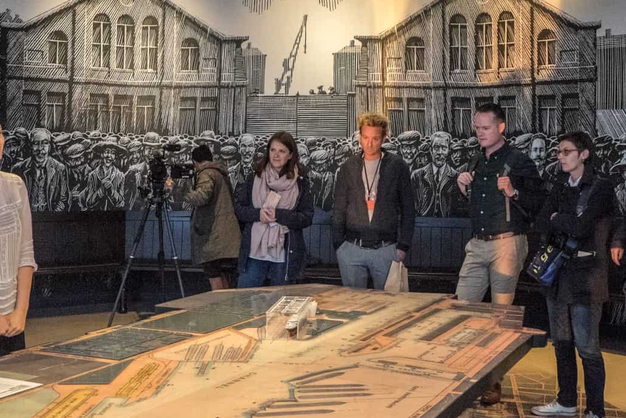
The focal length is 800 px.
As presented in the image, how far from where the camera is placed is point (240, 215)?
5.85 metres

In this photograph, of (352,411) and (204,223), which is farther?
(204,223)

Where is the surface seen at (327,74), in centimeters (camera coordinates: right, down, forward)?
(16, -150, 881)

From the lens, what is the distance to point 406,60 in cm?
857

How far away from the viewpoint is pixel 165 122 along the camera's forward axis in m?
9.10

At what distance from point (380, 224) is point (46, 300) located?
4.85 m

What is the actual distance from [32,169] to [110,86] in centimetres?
126

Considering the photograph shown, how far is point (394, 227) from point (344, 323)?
6.42 feet

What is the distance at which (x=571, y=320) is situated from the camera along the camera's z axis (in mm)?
4804

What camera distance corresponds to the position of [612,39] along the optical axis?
24.7 ft

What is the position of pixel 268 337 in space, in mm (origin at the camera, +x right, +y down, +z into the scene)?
(-176, 508, 3208)

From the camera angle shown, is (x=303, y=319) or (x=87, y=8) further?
(x=87, y=8)

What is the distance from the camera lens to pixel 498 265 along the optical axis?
16.8 feet

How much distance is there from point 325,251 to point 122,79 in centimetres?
305

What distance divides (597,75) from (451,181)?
5.83 ft

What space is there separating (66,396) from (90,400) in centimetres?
8

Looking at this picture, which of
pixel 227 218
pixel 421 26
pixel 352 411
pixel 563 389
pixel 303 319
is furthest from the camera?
pixel 421 26

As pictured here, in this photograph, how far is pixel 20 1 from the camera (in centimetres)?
873

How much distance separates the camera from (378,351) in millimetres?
2982

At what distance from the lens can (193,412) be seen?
85.8 inches

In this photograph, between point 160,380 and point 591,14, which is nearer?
point 160,380

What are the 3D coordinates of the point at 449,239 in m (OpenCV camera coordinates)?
(1.39, 0.31, 8.15)

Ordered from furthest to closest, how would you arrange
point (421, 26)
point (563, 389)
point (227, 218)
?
point (421, 26)
point (227, 218)
point (563, 389)
